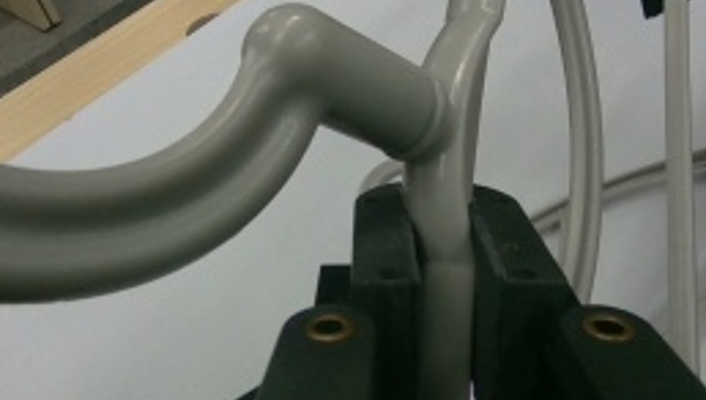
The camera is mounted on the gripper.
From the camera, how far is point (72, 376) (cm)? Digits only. 30.4
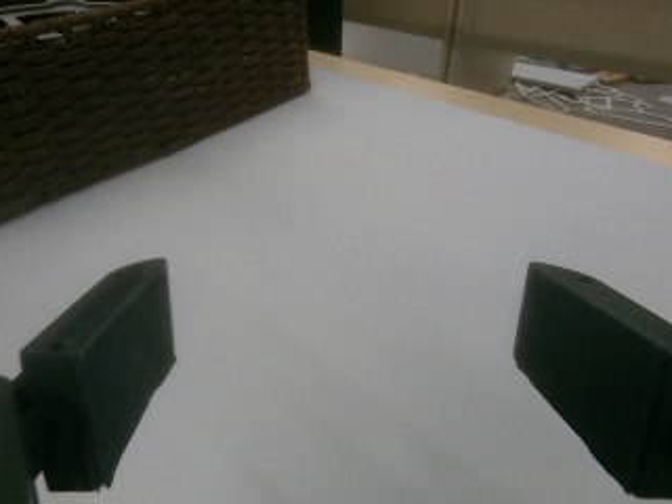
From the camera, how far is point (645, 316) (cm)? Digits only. 8.0
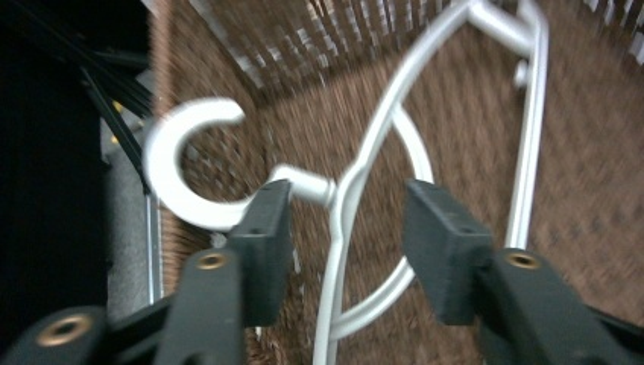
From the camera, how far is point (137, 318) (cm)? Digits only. 6.2
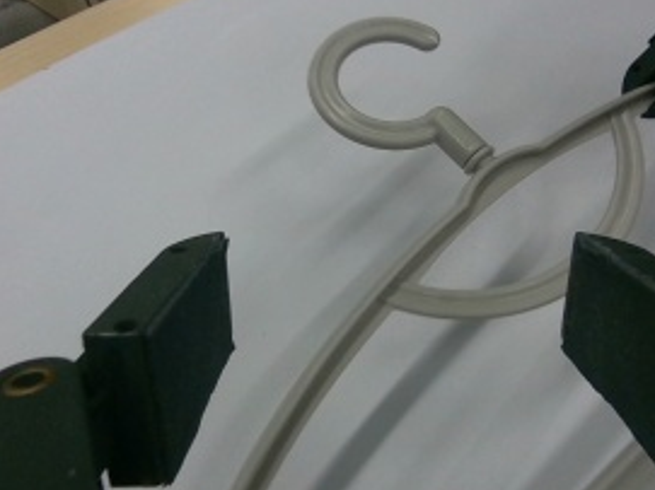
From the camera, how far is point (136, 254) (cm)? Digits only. 24.9
